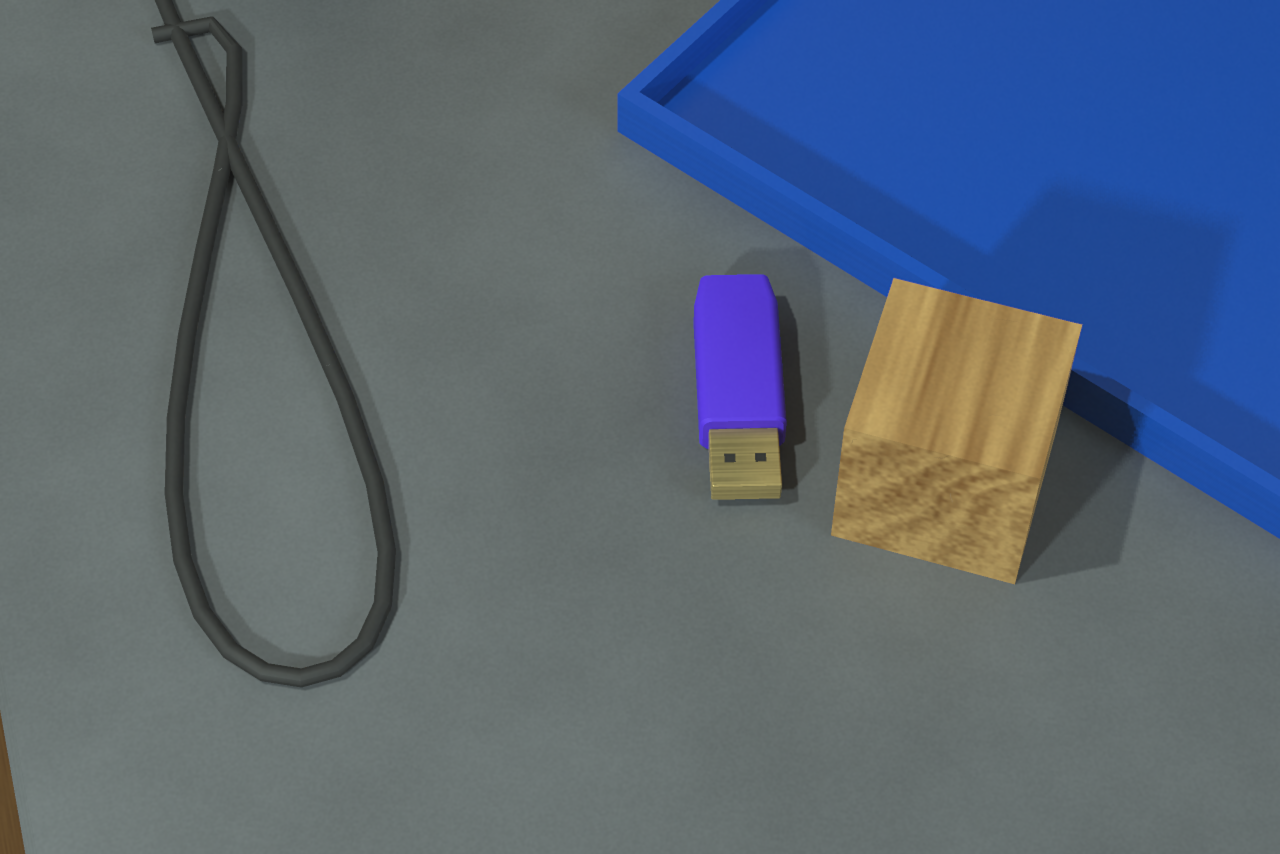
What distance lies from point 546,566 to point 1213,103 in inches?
6.42

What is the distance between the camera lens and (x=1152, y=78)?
0.484 meters

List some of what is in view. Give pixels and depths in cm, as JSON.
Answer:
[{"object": "plug", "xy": [740, 385], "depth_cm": 43.4}]

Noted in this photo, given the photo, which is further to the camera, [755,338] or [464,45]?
[464,45]

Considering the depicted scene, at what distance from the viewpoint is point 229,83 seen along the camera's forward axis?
48.3 centimetres

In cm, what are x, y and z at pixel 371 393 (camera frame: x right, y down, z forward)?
(-4.8, -0.6, 44.4)

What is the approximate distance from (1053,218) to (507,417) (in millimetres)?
109

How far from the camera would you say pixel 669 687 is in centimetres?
41.1

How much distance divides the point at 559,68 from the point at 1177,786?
0.611 feet

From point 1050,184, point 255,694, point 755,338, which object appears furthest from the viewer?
point 1050,184

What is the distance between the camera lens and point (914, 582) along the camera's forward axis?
0.422 metres

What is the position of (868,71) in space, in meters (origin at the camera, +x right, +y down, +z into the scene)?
(0.044, -0.069, 0.485)

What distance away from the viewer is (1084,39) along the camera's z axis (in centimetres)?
49.0

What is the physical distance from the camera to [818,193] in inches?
18.40

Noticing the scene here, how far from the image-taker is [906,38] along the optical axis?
19.30 inches

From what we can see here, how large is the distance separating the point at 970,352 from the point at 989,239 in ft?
0.187

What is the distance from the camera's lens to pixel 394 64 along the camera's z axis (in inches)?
19.28

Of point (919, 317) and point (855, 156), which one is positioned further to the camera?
point (855, 156)
